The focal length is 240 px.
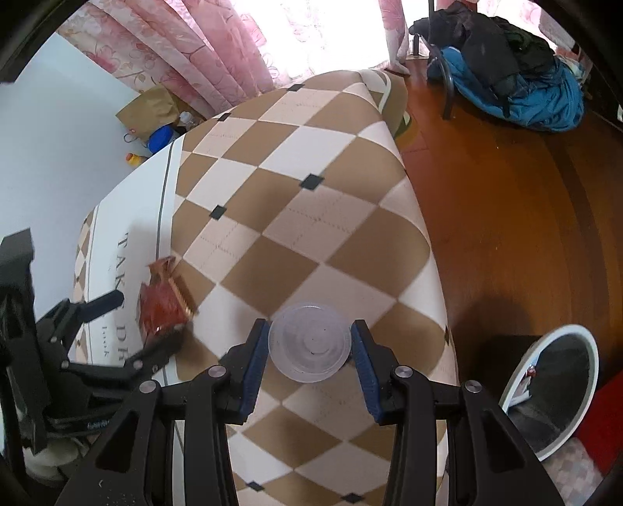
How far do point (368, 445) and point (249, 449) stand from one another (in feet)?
0.295

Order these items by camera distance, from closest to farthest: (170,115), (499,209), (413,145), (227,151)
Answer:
(227,151) < (499,209) < (413,145) < (170,115)

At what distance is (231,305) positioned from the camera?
16.3 centimetres

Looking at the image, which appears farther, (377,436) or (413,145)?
(413,145)

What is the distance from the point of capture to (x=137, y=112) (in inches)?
24.56

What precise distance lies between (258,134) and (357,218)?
12.0cm

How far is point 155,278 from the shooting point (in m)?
0.173

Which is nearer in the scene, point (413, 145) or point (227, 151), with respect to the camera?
point (227, 151)

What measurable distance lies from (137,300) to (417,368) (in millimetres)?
255

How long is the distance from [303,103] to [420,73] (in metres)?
0.822

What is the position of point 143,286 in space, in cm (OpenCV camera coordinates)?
(-14.1, 1.9, 16.8)

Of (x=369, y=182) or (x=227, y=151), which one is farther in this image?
(x=227, y=151)

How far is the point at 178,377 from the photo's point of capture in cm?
16.9

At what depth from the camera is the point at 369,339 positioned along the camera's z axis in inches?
3.97

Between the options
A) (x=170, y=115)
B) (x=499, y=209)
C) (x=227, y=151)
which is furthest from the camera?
(x=170, y=115)

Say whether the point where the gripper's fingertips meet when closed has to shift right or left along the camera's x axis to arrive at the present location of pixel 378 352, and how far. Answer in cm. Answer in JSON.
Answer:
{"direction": "right", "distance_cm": 2.6}

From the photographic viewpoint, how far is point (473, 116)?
1.726 feet

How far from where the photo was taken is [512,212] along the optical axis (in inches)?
18.13

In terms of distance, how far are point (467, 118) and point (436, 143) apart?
18.1 centimetres

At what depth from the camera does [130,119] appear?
2.099 ft

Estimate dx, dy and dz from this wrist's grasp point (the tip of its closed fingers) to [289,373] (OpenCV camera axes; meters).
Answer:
(-0.013, 0.028, 0.003)

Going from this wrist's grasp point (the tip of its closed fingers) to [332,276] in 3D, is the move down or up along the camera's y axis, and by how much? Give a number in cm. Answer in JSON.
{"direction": "up", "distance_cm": 2.9}

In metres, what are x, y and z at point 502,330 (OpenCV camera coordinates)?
(0.466, 0.161, 0.429)

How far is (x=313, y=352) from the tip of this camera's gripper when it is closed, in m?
0.014

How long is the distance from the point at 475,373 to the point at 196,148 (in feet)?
2.210

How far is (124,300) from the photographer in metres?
0.212

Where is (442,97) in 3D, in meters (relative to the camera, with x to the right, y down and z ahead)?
(0.443, -0.559, 0.570)
